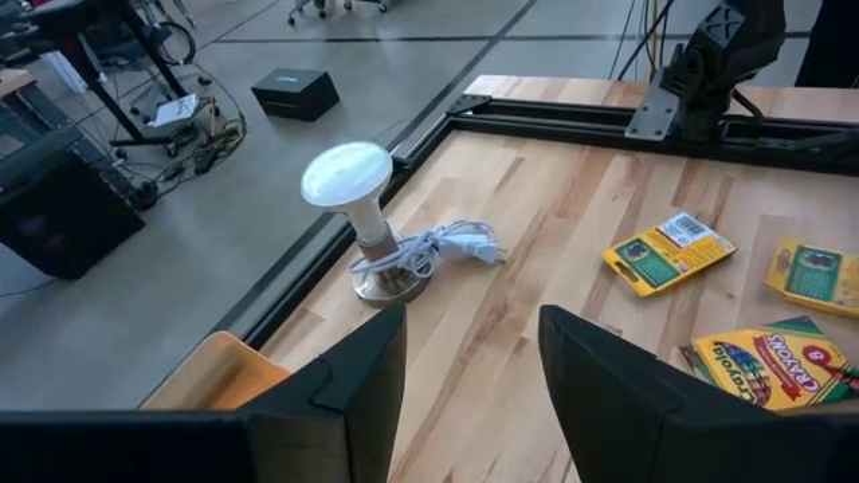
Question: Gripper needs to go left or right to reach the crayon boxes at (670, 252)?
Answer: Right

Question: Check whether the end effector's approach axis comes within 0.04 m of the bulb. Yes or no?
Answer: No

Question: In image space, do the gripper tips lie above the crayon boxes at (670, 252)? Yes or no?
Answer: No

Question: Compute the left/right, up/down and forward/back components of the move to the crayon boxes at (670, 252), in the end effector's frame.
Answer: Right 0.237 m; down 0.106 m; forward 0.328 m

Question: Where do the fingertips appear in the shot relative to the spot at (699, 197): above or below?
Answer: Below

